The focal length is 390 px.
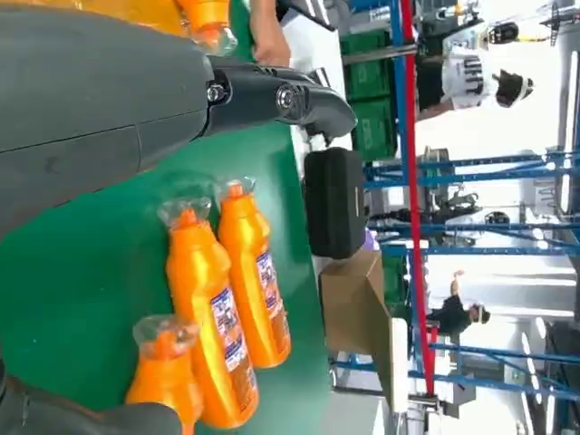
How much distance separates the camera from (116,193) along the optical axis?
403 mm

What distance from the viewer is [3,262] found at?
0.945 feet

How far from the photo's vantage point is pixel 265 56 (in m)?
0.714

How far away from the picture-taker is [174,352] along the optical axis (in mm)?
377

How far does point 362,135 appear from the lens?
2531 mm
